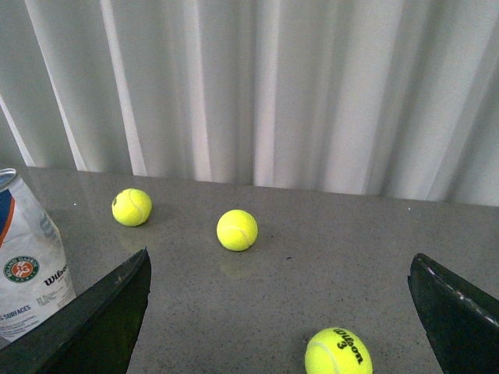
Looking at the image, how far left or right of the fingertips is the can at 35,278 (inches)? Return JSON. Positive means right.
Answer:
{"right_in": -8.0}
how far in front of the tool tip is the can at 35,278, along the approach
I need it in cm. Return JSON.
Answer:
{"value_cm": 12.6}
